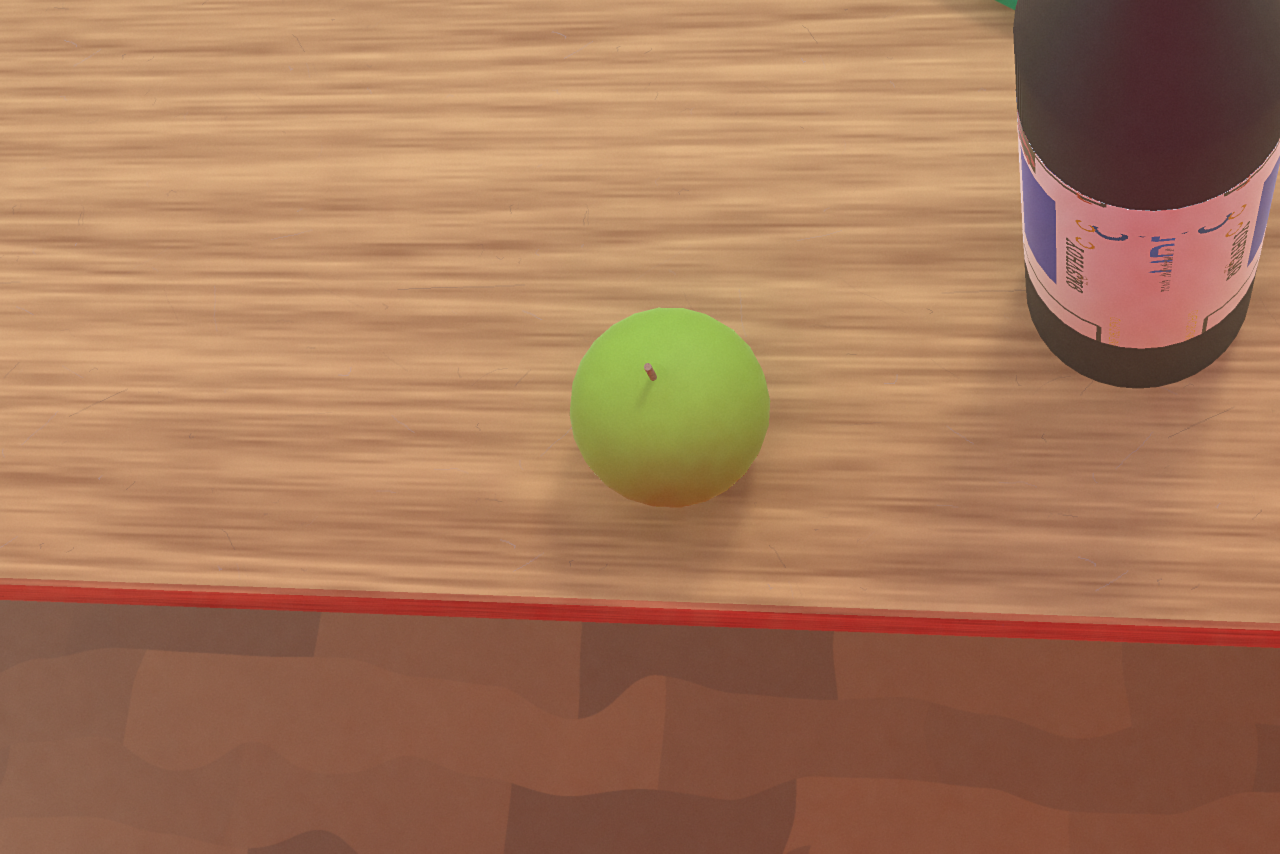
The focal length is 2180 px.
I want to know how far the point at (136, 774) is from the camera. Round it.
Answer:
~62 in.
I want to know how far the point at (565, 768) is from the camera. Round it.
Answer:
~60 in.
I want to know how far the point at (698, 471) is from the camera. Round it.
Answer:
~28 in.
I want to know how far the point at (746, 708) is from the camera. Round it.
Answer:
~60 in.
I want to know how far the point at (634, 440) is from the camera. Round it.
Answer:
~28 in.
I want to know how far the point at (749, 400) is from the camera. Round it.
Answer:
~28 in.
